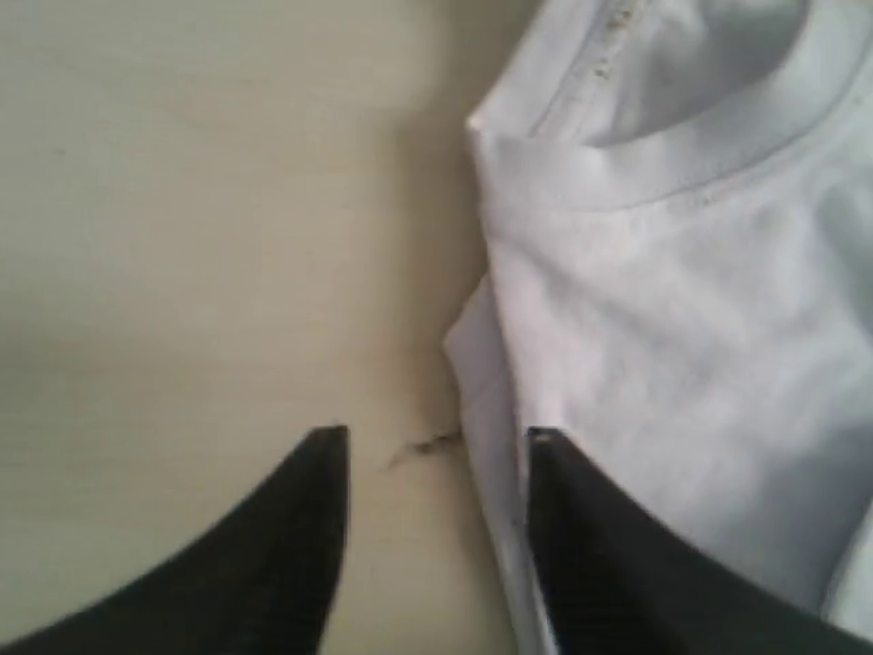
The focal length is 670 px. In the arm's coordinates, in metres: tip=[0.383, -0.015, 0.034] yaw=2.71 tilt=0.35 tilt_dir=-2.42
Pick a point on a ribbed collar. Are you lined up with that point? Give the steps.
Ribbed collar: at (696, 150)
Going straight down, the gripper lands at: (409, 412)
Error right in the image ≈ 0.080 m
Error up in the image ≈ 0.070 m
Image right, in the arm's axes = (cos(yaw), sin(yaw)) = (cos(2.71), sin(2.71)) = (-0.908, 0.418)
Image up, in the arm's axes = (-sin(yaw), cos(yaw)) = (-0.418, -0.908)
Move = error right · image right + error up · image up = 0.080 · (-0.908, 0.418) + 0.070 · (-0.418, -0.908) = (-0.102, -0.030) m
New position = tip + move = (0.383, -0.015) + (-0.102, -0.030) = (0.281, -0.045) m
Distance to move = √((-0.102)² + (-0.030)²) = 0.106 m
Lined up (within 0.02 m)? 0.106 ≥ 0.02, so no
